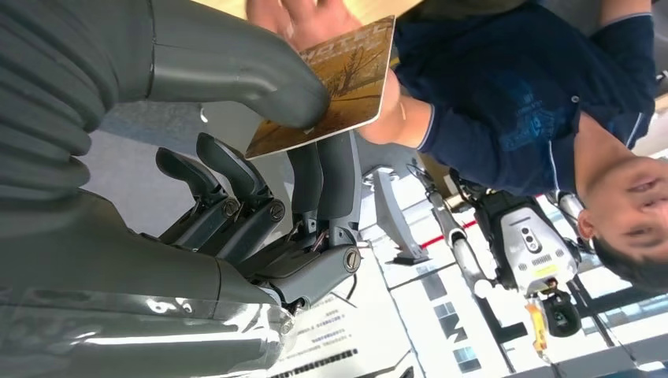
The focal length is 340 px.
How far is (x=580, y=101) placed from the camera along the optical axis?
22.28 inches

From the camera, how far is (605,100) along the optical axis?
56.2 cm

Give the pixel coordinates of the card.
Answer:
[331, 90]
